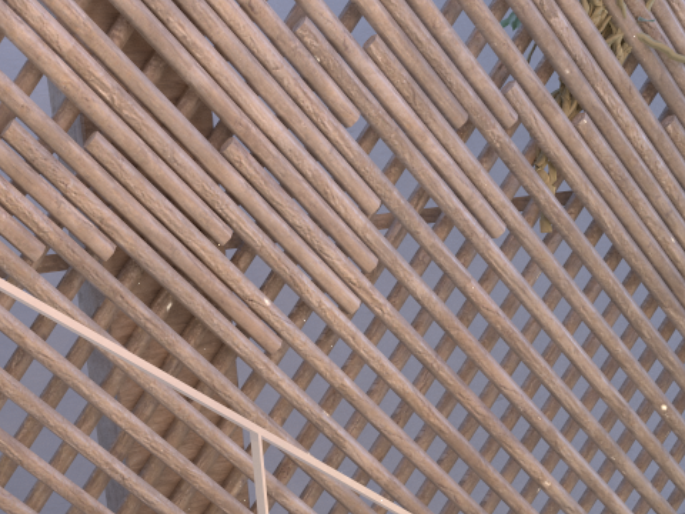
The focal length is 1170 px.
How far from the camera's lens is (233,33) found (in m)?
2.19

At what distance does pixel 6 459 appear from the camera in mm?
1982

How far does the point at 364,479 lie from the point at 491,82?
755 mm

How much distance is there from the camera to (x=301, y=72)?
2265 mm

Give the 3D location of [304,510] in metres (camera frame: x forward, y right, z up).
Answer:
(2.24, -0.06, -0.46)

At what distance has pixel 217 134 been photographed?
7.32 feet

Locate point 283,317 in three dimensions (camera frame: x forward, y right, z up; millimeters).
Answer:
(2225, -105, -105)

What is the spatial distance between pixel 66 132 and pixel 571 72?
103 cm

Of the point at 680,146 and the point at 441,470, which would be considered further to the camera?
the point at 680,146

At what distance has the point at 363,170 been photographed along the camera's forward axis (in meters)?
2.33

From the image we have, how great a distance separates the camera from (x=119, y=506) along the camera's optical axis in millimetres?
2112

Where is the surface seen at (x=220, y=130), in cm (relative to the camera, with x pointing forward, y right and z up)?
(223, -21, 20)

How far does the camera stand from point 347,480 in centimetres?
160

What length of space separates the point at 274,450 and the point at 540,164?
1587 millimetres

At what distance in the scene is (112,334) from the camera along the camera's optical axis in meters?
2.13

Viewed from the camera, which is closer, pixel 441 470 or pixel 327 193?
pixel 327 193

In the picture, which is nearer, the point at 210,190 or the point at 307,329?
the point at 210,190

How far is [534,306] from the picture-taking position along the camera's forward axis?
2.55 metres

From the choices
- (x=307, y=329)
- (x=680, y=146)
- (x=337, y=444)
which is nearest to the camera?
(x=337, y=444)

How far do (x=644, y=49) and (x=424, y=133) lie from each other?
56cm

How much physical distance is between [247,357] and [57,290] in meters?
0.37

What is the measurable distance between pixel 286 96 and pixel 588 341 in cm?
92

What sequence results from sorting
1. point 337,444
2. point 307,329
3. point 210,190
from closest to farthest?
point 210,190 < point 337,444 < point 307,329
